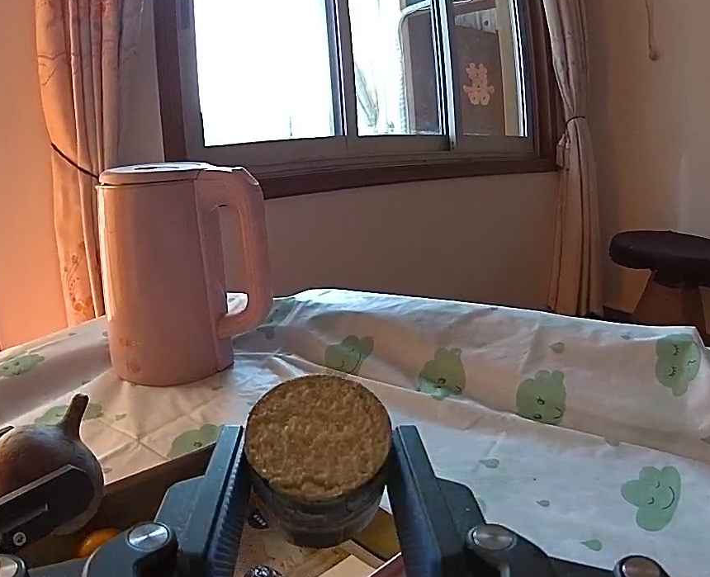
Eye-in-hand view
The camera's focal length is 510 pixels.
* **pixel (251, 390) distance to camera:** 45.9 cm
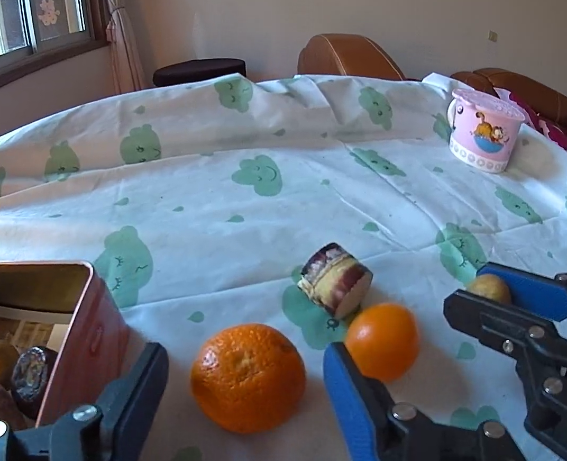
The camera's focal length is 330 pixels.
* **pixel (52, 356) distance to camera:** 10.9 cm
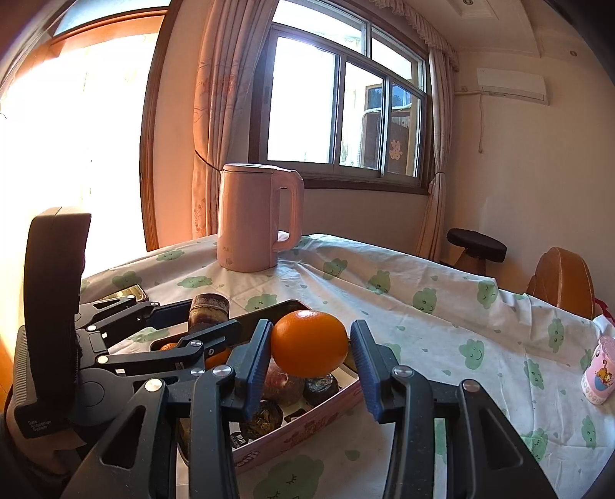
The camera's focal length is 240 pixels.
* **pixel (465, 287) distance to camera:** 35.7 cm
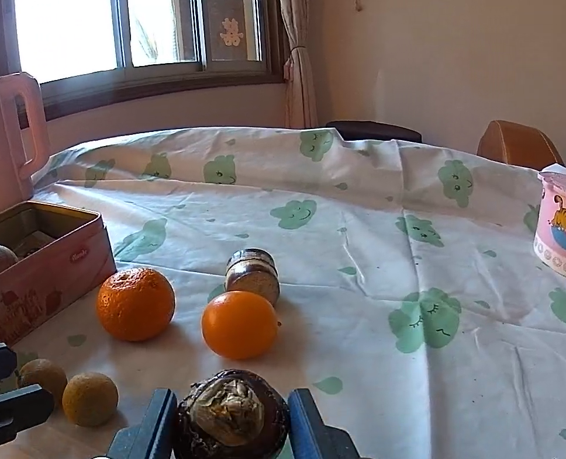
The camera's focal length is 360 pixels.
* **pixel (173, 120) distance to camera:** 162.4 cm
